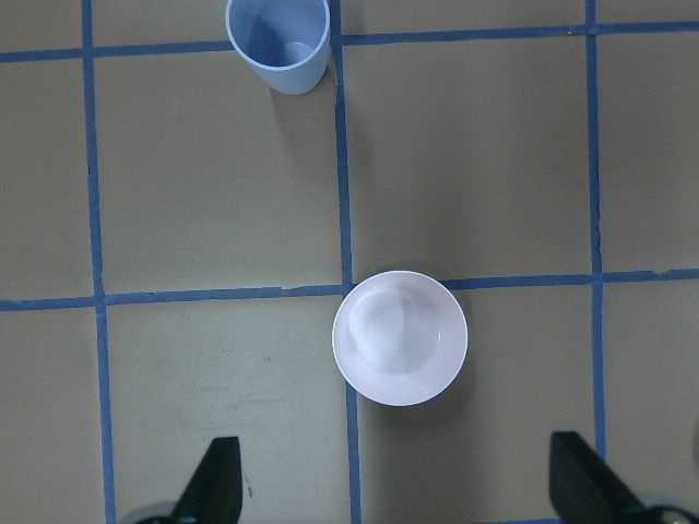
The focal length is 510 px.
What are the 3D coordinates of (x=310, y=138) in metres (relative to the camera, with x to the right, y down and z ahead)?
(-0.042, -0.118, 0.486)

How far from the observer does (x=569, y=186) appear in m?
0.484

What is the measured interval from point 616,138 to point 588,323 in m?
0.180

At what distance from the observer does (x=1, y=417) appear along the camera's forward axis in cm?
49.2

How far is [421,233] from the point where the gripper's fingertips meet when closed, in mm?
341

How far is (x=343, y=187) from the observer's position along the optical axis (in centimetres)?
48.6

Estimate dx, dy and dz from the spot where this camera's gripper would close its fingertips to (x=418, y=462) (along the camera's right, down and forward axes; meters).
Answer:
(0.051, 0.137, 0.330)

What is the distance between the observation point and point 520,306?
1.598 ft

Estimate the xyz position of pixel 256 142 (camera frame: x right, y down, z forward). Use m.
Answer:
(-0.094, -0.114, 0.486)

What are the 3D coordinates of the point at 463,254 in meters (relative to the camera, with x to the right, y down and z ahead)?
(0.105, -0.006, 0.487)

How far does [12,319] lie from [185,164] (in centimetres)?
22.7

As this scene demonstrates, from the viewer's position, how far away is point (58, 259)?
0.488 metres

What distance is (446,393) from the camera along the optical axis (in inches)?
19.27

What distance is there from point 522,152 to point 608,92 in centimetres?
10.0

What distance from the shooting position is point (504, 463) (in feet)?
1.608

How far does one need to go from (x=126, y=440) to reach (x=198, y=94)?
343 millimetres

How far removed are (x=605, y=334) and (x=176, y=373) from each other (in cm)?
41.7

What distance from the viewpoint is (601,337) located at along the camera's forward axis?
0.487 metres

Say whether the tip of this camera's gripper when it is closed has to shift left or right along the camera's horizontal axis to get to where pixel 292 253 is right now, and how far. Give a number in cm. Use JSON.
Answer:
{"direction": "left", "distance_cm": 7.2}

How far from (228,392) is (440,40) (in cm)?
39.5

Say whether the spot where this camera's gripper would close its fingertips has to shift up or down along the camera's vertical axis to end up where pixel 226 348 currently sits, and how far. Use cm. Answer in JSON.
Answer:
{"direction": "down", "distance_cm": 2.6}

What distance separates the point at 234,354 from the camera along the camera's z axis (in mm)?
489
